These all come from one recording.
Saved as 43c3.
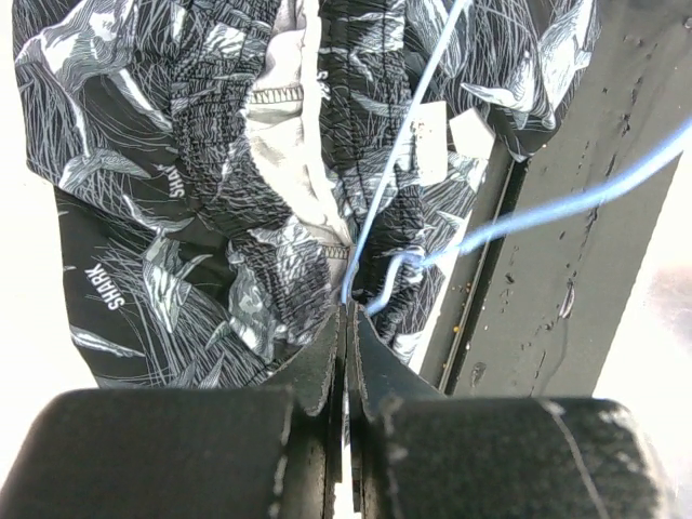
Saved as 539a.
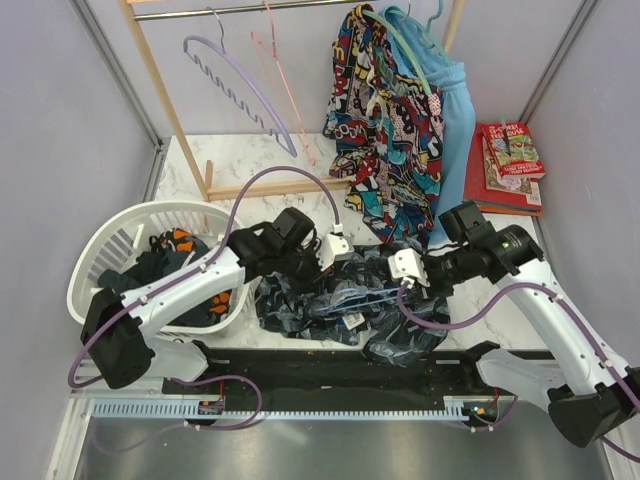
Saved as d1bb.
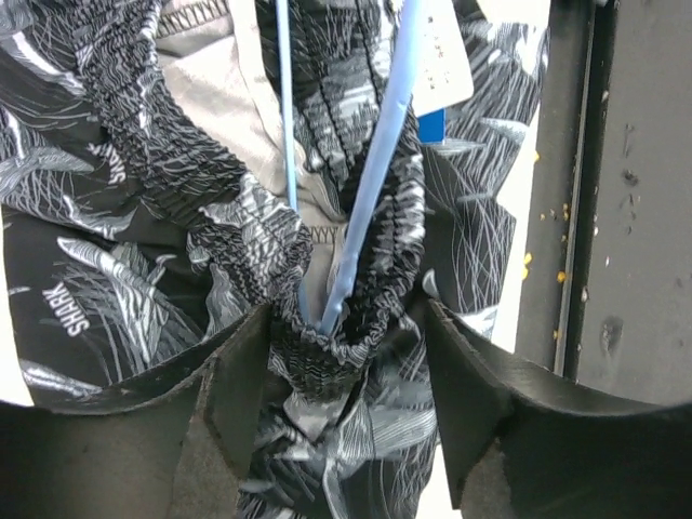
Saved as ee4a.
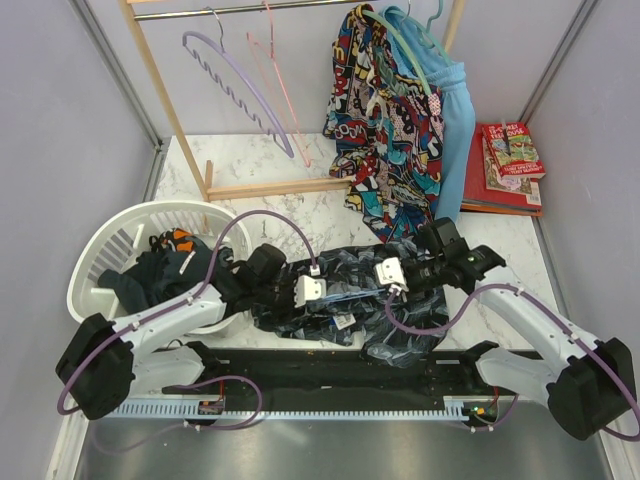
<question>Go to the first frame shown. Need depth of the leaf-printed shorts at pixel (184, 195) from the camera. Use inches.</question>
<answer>8.5</answer>
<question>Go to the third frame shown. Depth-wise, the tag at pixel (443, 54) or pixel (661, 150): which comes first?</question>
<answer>tag at pixel (443, 54)</answer>
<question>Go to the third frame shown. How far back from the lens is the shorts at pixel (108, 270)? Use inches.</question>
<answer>6.3</answer>
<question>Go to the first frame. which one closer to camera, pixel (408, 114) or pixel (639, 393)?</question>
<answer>pixel (408, 114)</answer>
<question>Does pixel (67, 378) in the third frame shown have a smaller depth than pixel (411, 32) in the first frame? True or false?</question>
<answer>True.</answer>
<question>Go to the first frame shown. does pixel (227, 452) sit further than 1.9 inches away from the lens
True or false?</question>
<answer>False.</answer>
